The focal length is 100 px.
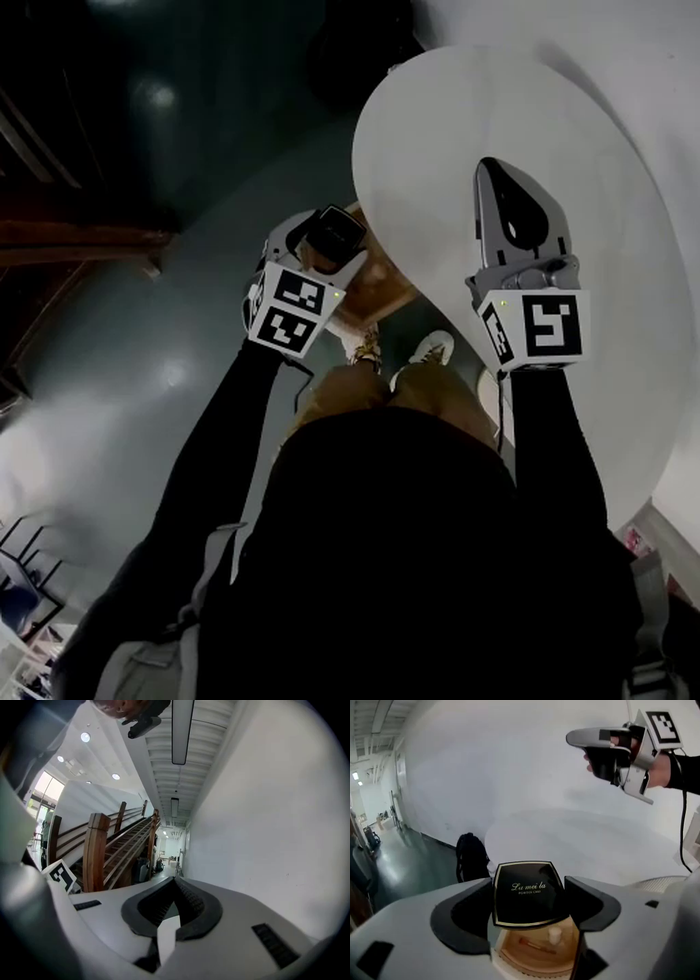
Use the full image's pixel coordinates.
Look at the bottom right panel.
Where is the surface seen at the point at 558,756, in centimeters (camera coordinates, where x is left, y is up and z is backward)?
(-20.2, 51.3, -48.5)

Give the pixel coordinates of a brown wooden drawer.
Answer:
(534, 953)

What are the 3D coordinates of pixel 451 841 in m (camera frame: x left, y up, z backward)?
(1.092, -0.042, -1.347)

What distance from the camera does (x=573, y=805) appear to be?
0.622 m

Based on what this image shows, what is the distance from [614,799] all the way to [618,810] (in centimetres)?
8.9

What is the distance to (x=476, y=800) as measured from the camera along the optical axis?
84.0 centimetres

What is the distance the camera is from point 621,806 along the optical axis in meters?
0.504

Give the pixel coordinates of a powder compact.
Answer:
(526, 894)

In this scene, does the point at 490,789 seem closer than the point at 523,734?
No

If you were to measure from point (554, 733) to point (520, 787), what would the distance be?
1.406 feet

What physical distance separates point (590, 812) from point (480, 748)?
0.968 metres

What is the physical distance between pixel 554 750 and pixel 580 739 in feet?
1.748

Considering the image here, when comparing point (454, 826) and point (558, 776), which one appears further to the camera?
point (454, 826)

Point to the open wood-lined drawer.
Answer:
(522,959)

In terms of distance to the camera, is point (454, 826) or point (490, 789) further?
point (454, 826)

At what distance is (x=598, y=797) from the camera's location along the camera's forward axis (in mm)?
535

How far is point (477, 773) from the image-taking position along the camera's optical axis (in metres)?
0.706

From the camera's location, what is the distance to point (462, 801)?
2.959 feet

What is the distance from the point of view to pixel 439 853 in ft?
4.560

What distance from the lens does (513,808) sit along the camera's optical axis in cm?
77.3
